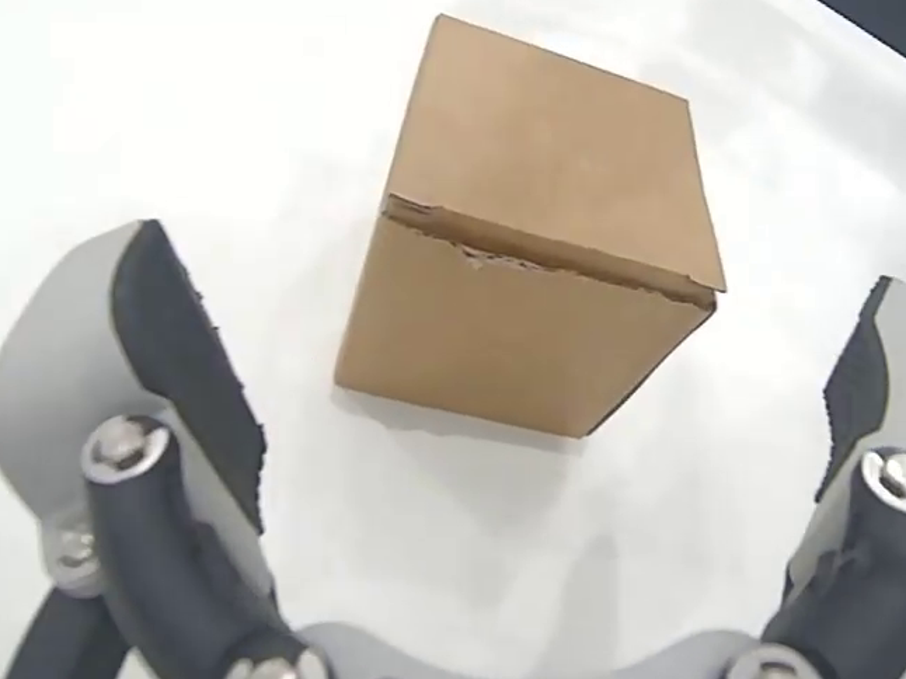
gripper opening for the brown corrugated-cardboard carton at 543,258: 8.1 cm
